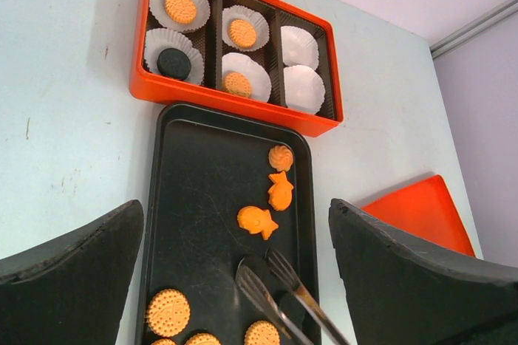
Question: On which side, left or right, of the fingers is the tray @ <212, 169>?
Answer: left

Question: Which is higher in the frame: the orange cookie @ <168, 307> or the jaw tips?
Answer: The jaw tips

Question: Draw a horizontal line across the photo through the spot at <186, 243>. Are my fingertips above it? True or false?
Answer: True

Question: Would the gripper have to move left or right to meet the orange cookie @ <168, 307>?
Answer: left

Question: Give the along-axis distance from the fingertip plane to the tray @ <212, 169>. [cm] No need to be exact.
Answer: 19

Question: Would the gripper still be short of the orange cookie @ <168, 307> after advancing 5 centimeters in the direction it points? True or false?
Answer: False

